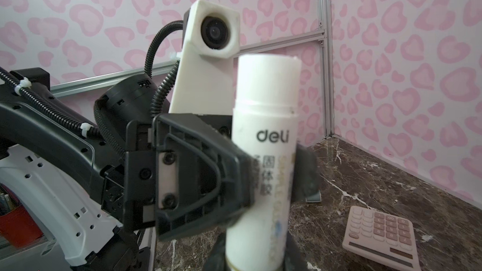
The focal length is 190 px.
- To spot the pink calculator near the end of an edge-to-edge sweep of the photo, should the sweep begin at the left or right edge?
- Left
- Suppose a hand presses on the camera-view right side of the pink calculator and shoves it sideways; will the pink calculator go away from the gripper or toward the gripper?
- Toward the gripper
